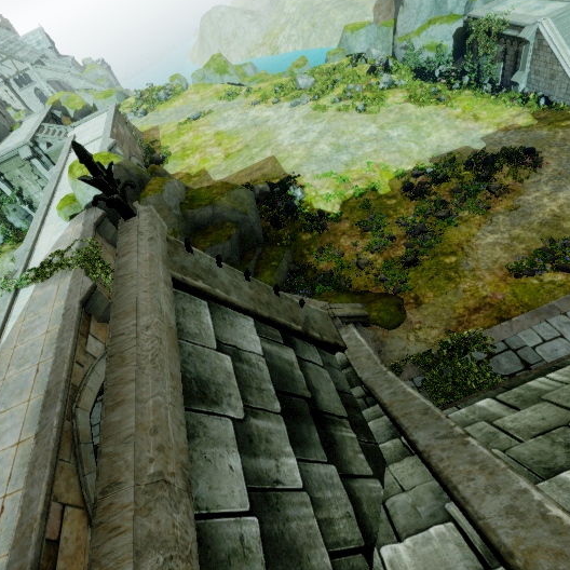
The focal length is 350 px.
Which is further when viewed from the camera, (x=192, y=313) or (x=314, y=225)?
(x=314, y=225)

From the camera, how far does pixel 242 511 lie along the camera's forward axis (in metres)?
2.43

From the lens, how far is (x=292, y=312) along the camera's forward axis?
16.7ft

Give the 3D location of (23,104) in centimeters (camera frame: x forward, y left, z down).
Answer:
(5681, 4662, -3219)

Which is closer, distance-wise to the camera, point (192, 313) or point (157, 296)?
point (157, 296)

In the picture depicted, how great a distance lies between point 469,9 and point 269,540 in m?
33.8

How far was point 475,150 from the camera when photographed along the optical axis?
2021cm

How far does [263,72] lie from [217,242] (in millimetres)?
29736

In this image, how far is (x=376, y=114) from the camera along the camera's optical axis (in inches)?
940

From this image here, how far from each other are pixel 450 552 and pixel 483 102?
26.6m

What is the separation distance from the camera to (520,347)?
11.9 meters

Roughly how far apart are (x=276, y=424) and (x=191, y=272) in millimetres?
1824

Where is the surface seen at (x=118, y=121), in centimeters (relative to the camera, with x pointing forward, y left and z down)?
(2708, 1385, -1357)

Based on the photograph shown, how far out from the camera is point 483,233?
16475 mm

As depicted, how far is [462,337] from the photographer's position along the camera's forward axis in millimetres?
12326

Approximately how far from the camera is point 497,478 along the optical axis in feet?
10.7

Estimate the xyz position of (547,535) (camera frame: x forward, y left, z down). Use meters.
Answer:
(2.57, -1.77, 1.70)

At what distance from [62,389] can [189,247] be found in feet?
27.5

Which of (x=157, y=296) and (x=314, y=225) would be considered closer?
(x=157, y=296)

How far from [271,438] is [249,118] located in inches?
1220

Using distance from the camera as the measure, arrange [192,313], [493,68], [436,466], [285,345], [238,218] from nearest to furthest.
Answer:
[192,313] → [436,466] → [285,345] → [238,218] → [493,68]

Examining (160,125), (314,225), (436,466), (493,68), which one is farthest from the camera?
(160,125)

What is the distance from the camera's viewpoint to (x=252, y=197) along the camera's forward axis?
18224 mm
